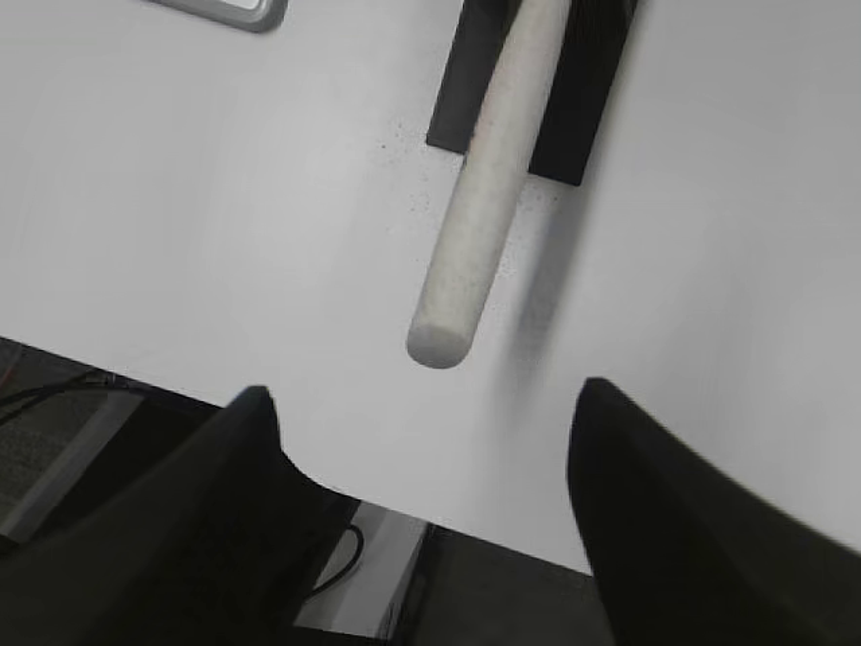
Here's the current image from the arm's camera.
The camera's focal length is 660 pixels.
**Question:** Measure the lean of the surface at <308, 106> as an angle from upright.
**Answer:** approximately 90 deg

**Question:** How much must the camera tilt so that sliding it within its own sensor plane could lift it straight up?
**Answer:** approximately 81 deg

